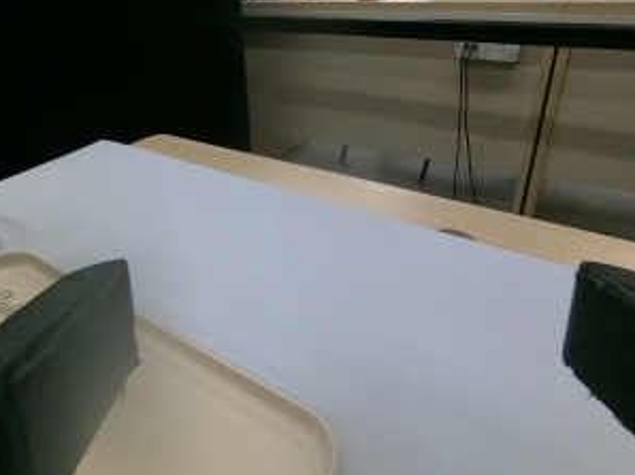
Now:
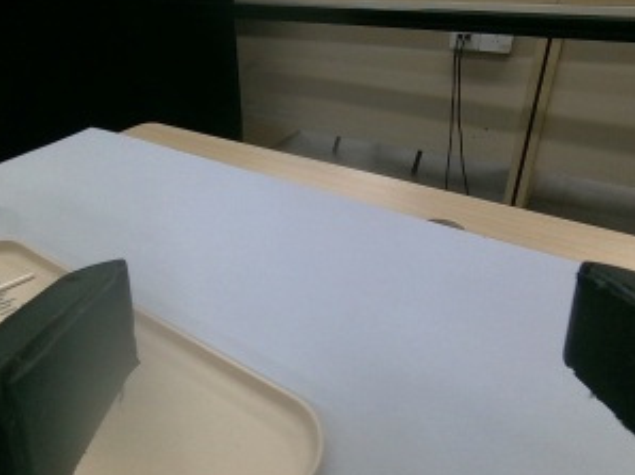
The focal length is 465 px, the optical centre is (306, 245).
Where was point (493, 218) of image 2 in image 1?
[500, 227]
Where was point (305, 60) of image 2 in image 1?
[312, 71]
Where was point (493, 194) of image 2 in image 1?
[501, 203]
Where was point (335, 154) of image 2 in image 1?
[343, 164]
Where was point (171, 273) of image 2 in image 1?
[181, 284]
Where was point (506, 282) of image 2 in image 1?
[513, 291]
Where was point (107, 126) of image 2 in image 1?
[119, 139]
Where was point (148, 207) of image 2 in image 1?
[158, 219]
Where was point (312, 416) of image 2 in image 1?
[320, 426]
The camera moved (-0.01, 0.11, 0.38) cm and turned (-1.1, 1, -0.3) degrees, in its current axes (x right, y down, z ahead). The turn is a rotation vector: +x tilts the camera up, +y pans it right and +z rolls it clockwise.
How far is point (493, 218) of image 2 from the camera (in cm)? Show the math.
Match in image 1: (500, 227)
Lens distortion: small
Without the rotation = (500, 227) rotated by (1.1, -1, 0.3) degrees = (491, 219)
Disparity in x = 491 - 493 = -2 px, too small to triangulate
Depth ~ 47.9 cm
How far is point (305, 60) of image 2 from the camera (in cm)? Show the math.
Match in image 1: (312, 71)
Lens distortion: small
Without the rotation = (312, 71) rotated by (1.1, -1, 0.3) degrees = (305, 61)
Disparity in y = 61 - 60 = 1 px, too small to triangulate
Depth ~ 166.9 cm
